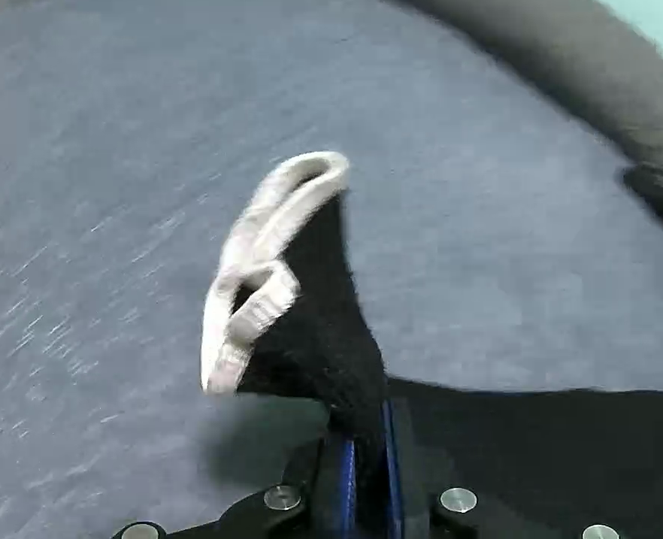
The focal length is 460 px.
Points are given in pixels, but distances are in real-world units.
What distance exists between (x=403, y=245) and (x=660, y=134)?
0.576 m

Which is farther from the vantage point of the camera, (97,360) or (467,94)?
(467,94)

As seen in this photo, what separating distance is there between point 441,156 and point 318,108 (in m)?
0.130

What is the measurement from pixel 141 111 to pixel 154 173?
79mm

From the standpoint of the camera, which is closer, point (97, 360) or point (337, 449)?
point (337, 449)

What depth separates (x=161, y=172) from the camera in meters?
0.309

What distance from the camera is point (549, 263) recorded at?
389 millimetres

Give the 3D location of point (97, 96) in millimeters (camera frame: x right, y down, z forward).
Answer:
(-202, -147, 339)

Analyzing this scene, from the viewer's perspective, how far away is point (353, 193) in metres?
0.359

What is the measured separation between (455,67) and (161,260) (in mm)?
536

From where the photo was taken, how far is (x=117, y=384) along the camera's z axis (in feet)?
0.696

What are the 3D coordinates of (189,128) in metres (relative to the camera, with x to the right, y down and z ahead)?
(-0.116, -0.114, 0.348)

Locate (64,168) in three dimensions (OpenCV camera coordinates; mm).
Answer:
(-190, -72, 282)

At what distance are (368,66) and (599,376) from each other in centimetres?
42.2

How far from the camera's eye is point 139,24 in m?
0.435

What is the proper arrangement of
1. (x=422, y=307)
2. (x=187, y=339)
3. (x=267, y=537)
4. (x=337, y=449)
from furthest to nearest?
(x=422, y=307) > (x=187, y=339) > (x=337, y=449) > (x=267, y=537)

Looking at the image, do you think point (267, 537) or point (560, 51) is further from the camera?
point (560, 51)

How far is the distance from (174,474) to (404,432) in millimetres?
148

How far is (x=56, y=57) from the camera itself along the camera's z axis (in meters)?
0.357

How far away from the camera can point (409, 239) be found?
0.347 meters

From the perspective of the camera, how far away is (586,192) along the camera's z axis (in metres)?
0.509

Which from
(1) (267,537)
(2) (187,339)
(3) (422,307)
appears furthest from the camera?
(3) (422,307)

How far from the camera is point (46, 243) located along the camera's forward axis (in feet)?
0.799
